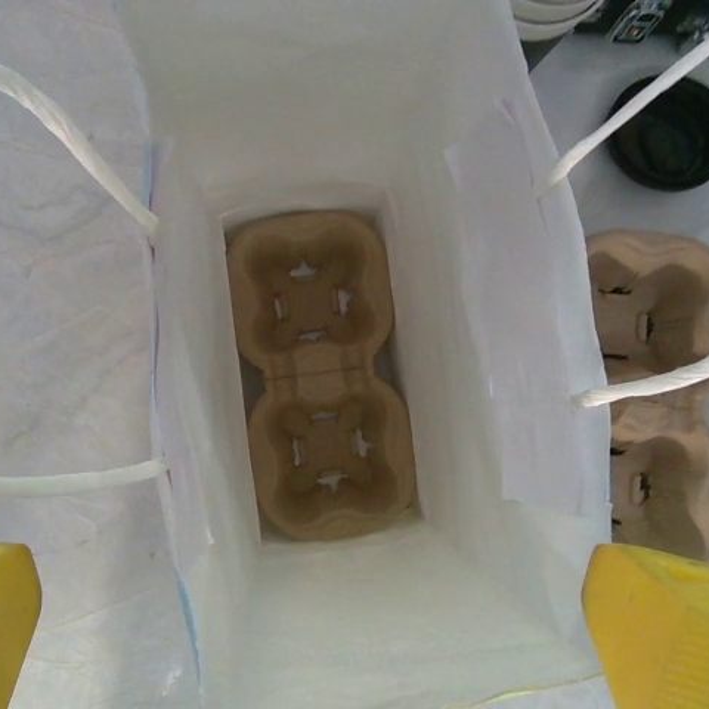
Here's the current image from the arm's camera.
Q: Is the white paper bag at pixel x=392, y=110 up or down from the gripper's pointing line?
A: up
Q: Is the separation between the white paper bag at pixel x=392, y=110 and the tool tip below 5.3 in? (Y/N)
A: N
